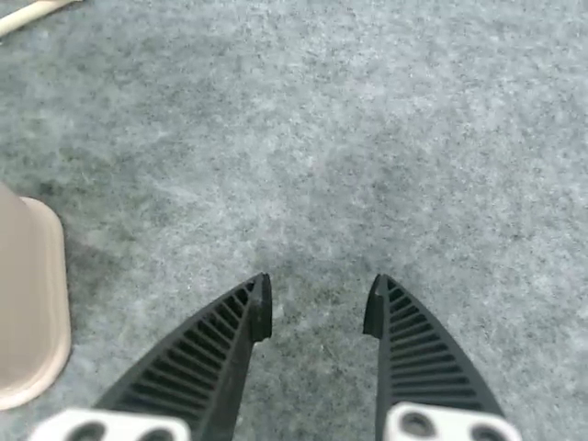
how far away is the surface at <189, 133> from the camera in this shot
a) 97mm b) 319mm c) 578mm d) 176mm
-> d)
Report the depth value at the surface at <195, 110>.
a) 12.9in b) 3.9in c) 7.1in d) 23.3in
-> c)
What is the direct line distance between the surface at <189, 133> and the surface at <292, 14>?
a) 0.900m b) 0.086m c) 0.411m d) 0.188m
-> b)
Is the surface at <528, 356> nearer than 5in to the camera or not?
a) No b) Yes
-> a)
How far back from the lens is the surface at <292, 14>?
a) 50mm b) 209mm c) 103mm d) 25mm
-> b)
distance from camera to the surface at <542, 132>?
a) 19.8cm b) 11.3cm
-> a)
